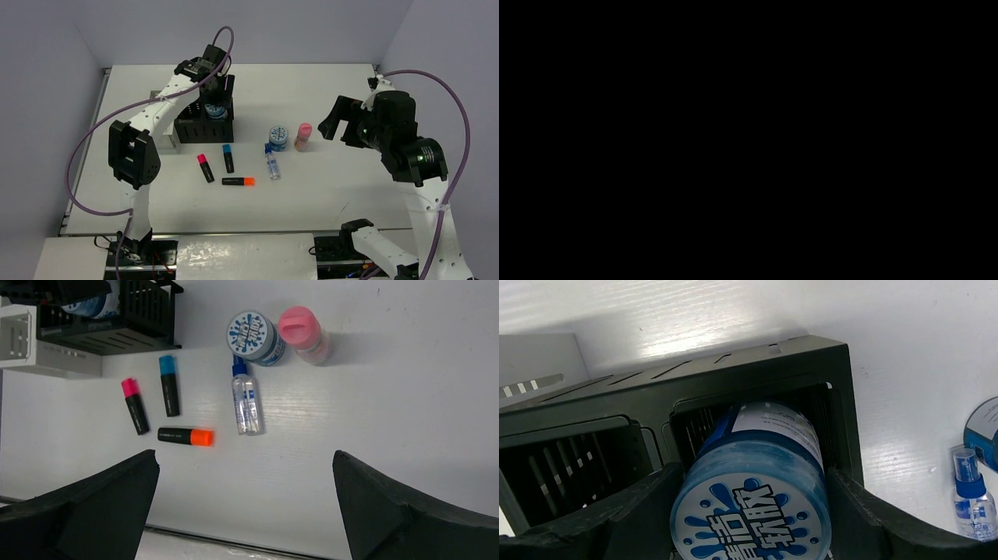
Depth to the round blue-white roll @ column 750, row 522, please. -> 11.8 centimeters
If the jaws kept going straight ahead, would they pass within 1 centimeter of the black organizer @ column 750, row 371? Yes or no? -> no
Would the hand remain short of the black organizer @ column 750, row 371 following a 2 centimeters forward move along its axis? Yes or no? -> yes
